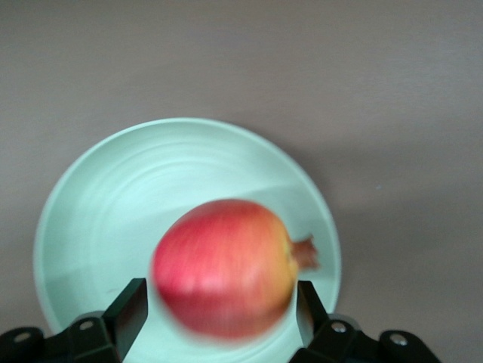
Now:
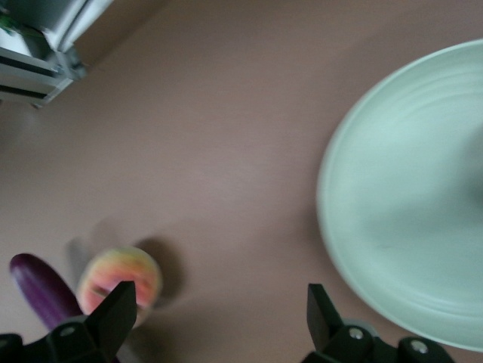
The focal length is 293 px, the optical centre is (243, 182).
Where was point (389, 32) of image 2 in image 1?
[166, 75]
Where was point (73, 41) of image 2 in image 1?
out of view
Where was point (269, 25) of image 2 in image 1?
[45, 12]
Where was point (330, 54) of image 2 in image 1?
[104, 76]
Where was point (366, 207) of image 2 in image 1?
[100, 249]
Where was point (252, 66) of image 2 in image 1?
[15, 53]
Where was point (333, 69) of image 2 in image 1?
[104, 93]
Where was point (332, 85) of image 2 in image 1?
[99, 109]
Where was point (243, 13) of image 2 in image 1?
out of view
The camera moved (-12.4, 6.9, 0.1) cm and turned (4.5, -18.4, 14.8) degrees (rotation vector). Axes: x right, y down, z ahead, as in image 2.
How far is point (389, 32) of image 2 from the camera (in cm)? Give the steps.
In image 1: (166, 75)
Lens distortion: small
Corrected for the turn = (166, 75) rotated by (-4.5, 18.4, -14.8) degrees = (241, 114)
Shift in x = 241 - 389 = -148 px
Pixels from centre = 241 - 243 = -2 px
Depth = (focal length · move right - pixels from centre · move ahead) / shift = (293 · (-12.4) - (-2) · 0.1) / (-148) = (-3633.2 - (-0.2)) / (-148) = -3633 / (-148) = 24.5 cm
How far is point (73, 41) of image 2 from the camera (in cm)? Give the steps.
In image 1: out of view, so can't triangulate
Estimated depth ≈ 34.5 cm
